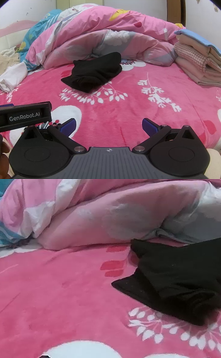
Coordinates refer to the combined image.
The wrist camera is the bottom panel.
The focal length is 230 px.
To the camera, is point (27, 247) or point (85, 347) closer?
point (85, 347)

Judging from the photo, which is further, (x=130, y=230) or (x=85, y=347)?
(x=130, y=230)

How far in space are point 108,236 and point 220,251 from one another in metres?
0.260

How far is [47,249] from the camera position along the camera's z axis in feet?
1.775

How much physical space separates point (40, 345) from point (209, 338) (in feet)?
0.673

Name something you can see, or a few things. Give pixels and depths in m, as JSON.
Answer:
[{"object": "pink flowered blanket", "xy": [53, 318], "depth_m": 0.294}, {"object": "crumpled black garment", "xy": [186, 276], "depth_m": 0.299}]

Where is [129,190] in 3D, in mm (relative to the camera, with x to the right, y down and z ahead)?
(40, -178, 486)

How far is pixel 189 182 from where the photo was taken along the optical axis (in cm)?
47.4

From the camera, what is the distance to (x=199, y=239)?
1.759 ft

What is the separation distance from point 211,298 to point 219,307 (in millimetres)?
50

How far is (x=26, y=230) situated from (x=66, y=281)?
0.240 meters

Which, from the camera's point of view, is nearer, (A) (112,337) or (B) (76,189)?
(A) (112,337)

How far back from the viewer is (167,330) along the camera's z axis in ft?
0.881

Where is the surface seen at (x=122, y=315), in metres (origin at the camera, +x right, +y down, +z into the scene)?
(0.016, 0.064, 0.300)

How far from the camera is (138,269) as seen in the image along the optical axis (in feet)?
1.286

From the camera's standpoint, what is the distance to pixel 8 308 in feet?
1.030

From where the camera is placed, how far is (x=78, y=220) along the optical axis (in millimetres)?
499

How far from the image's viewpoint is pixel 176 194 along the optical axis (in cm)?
47.6
